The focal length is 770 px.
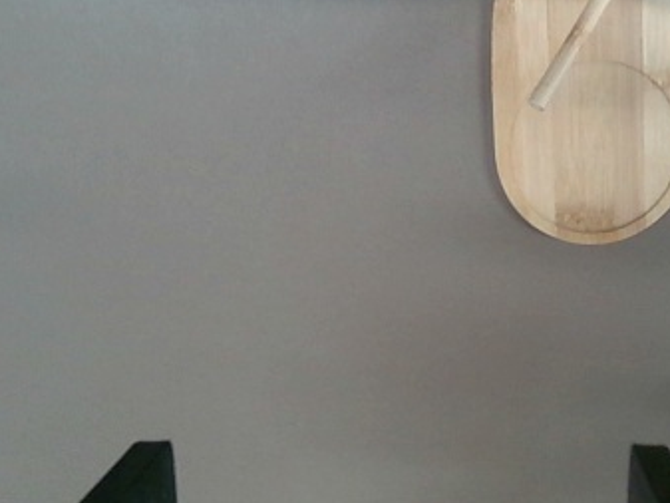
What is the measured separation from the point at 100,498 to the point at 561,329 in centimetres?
47.2

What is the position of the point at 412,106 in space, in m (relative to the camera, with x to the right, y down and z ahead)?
(0.054, -0.101, 0.528)

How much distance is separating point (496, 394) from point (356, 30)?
288 millimetres

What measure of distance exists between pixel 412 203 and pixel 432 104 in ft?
0.237

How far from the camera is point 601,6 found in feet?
1.226

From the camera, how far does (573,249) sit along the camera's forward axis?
21.35 inches

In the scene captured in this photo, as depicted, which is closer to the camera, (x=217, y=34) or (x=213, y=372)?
(x=217, y=34)

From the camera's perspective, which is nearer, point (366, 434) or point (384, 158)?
point (384, 158)

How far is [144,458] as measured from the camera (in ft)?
0.496

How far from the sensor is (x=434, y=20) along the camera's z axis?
0.509 metres

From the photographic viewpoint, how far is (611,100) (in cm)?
49.8

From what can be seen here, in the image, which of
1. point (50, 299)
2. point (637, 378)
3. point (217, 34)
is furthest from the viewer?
point (50, 299)

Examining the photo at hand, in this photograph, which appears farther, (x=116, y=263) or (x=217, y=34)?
(x=116, y=263)

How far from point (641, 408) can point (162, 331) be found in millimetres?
367

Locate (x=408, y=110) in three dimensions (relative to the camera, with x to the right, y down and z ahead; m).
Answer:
(0.052, -0.098, 0.529)

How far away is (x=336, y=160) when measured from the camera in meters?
0.546

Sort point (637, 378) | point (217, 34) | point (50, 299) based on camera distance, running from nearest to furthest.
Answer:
point (217, 34) < point (637, 378) < point (50, 299)

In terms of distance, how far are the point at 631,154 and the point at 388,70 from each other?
0.177 meters

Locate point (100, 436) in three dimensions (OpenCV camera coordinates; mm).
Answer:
(-177, 141, 635)

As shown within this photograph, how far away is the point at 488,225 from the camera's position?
546 mm

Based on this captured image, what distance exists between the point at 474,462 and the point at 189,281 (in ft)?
0.843

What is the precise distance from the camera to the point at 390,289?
1.868ft

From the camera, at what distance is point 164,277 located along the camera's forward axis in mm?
589
